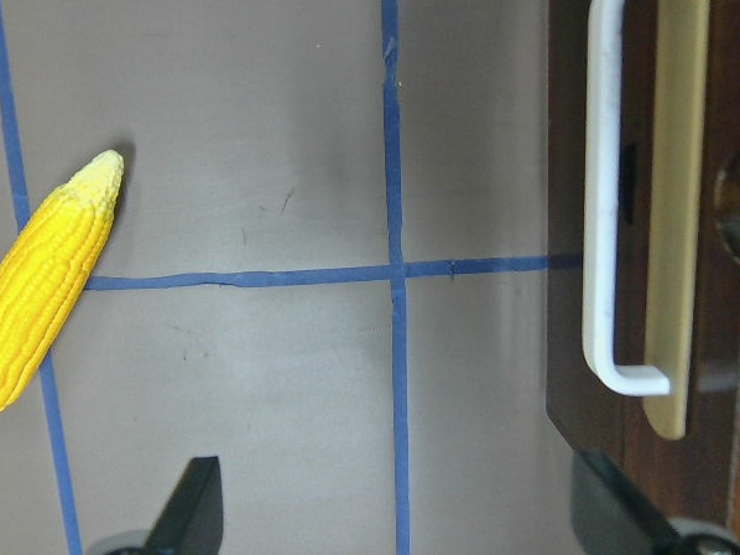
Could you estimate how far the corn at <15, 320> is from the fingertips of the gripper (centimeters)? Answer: Approximately 27.7 cm.
